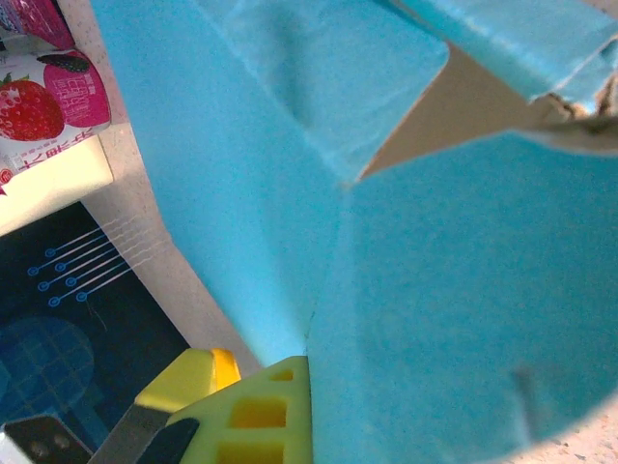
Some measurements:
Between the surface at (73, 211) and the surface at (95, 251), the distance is ten centimetres.
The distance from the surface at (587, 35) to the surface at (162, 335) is seventy-three centimetres.
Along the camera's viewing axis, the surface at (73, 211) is seventy-five centimetres out.
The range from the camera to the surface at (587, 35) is seven centimetres.
